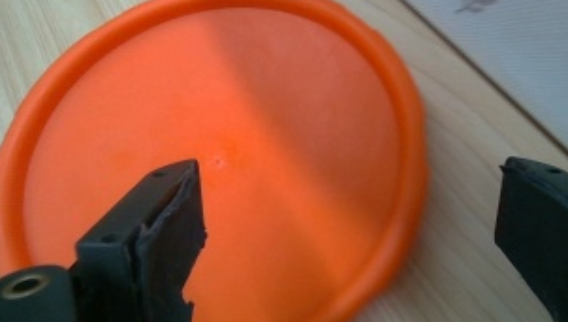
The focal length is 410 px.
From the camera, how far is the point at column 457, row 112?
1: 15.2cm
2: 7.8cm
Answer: 1: 15.2cm
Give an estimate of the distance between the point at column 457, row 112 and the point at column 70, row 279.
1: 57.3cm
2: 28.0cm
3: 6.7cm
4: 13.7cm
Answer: 4: 13.7cm
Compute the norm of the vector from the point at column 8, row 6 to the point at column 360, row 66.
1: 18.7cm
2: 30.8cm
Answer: 1: 18.7cm
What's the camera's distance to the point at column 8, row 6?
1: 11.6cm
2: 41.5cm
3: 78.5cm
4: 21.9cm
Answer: 4: 21.9cm
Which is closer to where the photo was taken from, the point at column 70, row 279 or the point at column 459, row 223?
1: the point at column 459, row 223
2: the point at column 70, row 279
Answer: 2: the point at column 70, row 279
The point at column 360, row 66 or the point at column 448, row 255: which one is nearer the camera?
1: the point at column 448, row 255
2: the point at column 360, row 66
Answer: 1: the point at column 448, row 255
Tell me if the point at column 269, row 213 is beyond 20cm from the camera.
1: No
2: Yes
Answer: 1: No
